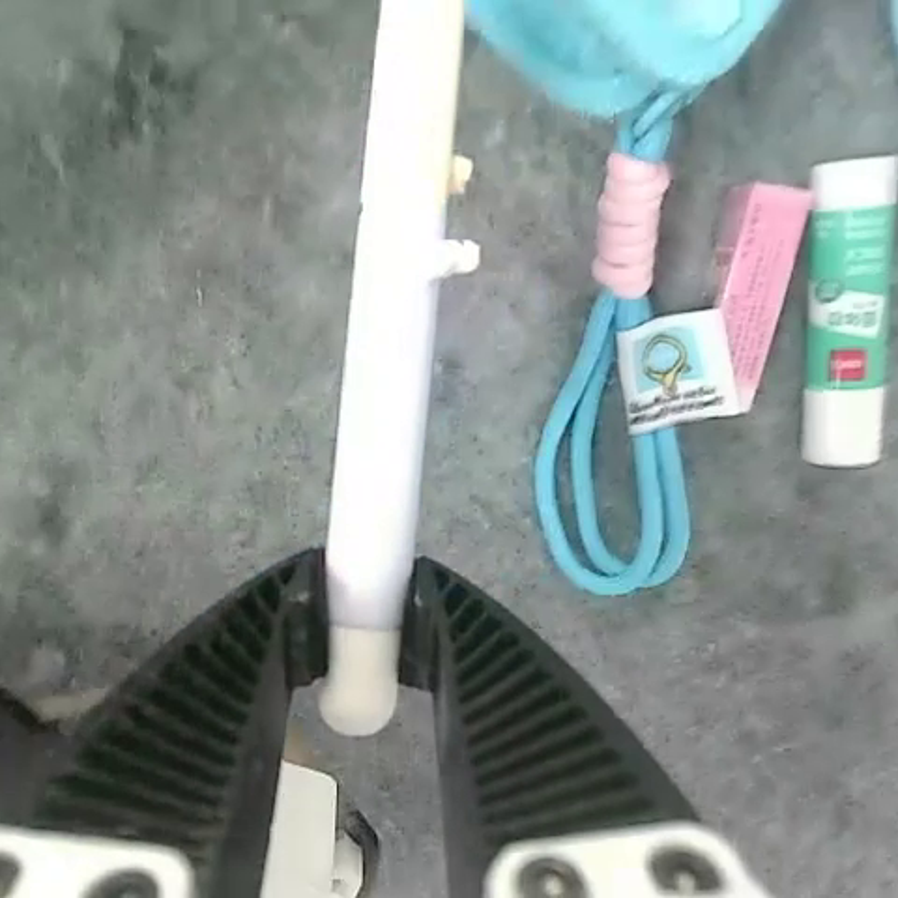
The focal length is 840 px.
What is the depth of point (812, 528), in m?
0.253
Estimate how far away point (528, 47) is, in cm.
18.6
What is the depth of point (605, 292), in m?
0.225
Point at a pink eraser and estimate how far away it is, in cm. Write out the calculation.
Location: (764, 223)
Edge pixels: (719, 286), (782, 303)
Size in pixels = √((782 − 719)² + (303 − 286)²) = 65 px
Actual size ≈ 1.7 cm
Distance from the camera = focal length × actual size ÷ size in pixels = 840 × 1.7 ÷ 65 = 22.0 cm
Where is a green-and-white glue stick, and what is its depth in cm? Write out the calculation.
Location: (850, 253)
Edge pixels: (842, 467), (856, 160)
Size in pixels = √((856 − 842)² + (467 − 160)²) = 307 px
Actual size ≈ 8.0 cm
Distance from the camera = focal length × actual size ÷ size in pixels = 840 × 8.0 ÷ 307 = 21.9 cm
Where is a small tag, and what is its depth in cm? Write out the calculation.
Location: (672, 360)
Edge pixels: (621, 381), (729, 360)
Size in pixels = √((729 − 621)² + (381 − 360)²) = 110 px
Actual size ≈ 2.9 cm
Distance from the camera = focal length × actual size ÷ size in pixels = 840 × 2.9 ÷ 110 = 22.1 cm
